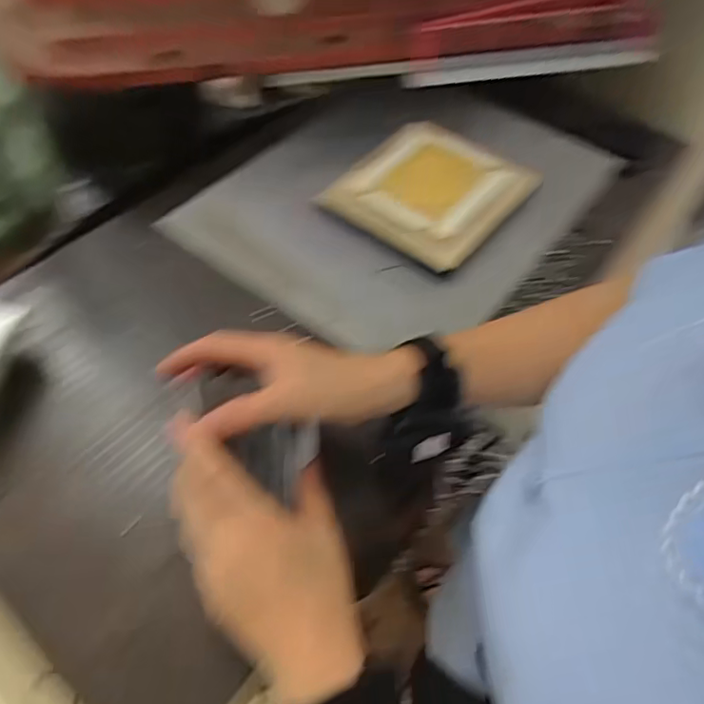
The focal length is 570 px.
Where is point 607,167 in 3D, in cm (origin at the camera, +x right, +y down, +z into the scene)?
(30.9, -22.3, 68.7)

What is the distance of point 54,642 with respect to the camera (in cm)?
46.4

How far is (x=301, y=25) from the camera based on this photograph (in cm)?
62.8

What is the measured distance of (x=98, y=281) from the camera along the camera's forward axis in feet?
1.764

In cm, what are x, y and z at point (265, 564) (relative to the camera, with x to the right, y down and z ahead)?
(-4.7, 11.7, 31.3)

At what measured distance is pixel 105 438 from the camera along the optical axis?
50.0 centimetres

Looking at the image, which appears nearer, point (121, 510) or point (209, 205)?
point (121, 510)

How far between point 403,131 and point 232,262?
0.870 feet

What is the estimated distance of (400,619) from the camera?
1.168 meters

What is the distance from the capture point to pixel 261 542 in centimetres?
31.7

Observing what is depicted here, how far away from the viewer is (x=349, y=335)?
52.9 cm

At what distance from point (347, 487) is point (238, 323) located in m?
0.186

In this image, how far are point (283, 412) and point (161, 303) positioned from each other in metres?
0.237

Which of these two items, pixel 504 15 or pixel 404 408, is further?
pixel 504 15

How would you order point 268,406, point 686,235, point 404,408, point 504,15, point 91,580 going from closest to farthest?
point 268,406 → point 404,408 → point 91,580 → point 504,15 → point 686,235

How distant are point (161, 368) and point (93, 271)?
197 millimetres

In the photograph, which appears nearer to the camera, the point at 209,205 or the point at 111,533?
the point at 111,533

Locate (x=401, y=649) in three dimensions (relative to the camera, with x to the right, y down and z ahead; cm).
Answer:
(10.0, 59.4, 113.6)

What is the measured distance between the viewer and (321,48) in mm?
640

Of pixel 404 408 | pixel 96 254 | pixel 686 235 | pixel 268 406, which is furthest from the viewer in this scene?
pixel 686 235

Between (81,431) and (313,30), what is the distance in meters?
0.490

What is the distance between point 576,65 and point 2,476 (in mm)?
787

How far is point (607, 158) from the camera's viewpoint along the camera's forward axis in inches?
27.56
